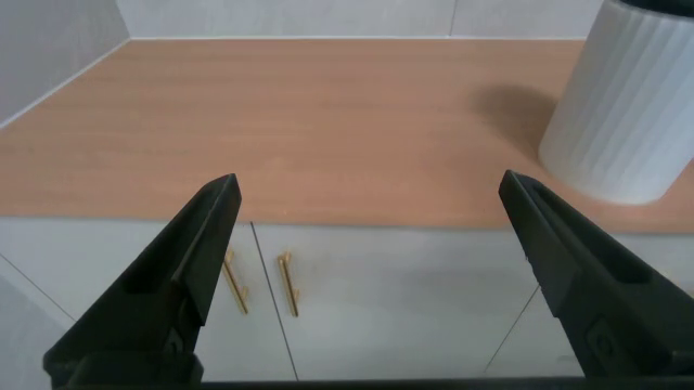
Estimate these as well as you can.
Q: Which would the camera see as farther away: point [387, 373] or the holder at [622, 103]? Reply in plain English.
A: Point [387, 373] is deeper.
Q: Which is farther away in this picture, point [378, 224] or point [191, 121]? Reply in plain English.
A: Point [191, 121], by depth.
Q: Distance of point [679, 244] relative to point [191, 121]? Reply in plain English.
A: The distance is about 72.0 cm.
